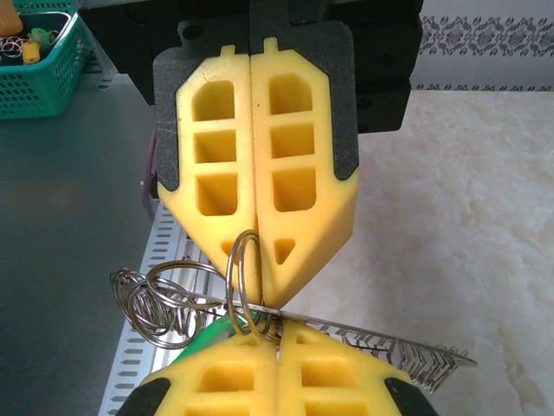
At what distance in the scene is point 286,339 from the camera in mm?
80

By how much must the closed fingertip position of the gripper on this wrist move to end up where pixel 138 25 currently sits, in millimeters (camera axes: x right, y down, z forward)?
(-42, -92, 9)

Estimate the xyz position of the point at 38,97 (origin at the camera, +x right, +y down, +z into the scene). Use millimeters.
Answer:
(-377, -180, 531)

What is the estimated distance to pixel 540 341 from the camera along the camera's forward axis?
356 millimetres

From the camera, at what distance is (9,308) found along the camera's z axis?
370 millimetres

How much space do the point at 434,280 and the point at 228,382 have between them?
15.02 inches

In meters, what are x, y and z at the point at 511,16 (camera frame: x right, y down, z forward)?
(0.423, -0.353, 0.609)

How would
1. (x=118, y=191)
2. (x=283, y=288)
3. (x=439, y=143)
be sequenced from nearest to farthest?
(x=283, y=288) < (x=118, y=191) < (x=439, y=143)

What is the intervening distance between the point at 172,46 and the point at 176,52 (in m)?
0.019

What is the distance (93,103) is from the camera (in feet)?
1.981

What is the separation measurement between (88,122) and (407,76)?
58.5 cm

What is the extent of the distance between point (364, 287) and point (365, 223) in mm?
93

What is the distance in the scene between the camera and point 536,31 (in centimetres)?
63.0

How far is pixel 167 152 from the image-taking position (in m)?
0.088

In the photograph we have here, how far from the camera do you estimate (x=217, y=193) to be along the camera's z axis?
0.091 metres

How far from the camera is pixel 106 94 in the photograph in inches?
24.46

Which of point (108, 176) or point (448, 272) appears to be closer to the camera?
point (448, 272)

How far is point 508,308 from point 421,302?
0.097 m

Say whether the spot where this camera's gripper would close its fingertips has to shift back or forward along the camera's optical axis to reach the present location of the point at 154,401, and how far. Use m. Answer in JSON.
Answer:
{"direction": "back", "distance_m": 0.035}

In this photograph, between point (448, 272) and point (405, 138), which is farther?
point (405, 138)

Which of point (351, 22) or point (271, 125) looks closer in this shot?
point (271, 125)

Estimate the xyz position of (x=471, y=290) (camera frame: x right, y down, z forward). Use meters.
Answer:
(0.225, 0.091, 0.391)

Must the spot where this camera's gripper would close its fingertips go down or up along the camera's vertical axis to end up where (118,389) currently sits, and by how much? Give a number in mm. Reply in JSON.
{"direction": "down", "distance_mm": 135}

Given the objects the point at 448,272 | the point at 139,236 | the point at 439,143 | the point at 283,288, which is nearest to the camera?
the point at 283,288

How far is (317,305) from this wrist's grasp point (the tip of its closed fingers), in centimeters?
29.7

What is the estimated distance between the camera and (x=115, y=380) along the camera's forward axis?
0.328 m
